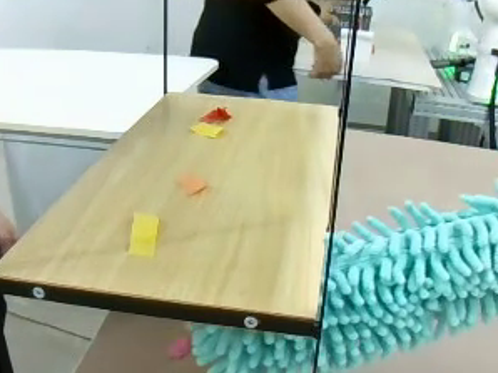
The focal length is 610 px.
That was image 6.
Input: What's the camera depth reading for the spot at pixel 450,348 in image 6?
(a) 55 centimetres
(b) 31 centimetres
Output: a
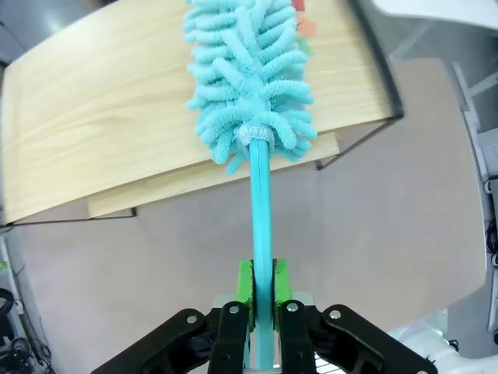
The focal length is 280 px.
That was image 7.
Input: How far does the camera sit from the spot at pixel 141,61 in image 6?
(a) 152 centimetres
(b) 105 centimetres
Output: a
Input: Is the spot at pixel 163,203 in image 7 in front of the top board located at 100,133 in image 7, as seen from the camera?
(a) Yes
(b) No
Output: b
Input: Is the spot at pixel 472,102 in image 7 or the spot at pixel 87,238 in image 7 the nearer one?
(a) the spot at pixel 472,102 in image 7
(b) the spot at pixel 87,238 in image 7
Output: b
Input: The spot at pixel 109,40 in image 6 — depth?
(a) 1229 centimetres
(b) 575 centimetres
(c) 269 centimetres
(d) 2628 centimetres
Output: c
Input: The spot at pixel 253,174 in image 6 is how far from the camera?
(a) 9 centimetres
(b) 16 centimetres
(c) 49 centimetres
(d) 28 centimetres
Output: c
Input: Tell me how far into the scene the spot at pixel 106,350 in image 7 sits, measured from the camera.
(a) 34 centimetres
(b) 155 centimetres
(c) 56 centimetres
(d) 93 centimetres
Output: c
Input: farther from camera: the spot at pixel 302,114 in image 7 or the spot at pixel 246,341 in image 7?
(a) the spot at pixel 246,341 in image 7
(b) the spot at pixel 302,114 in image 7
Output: b
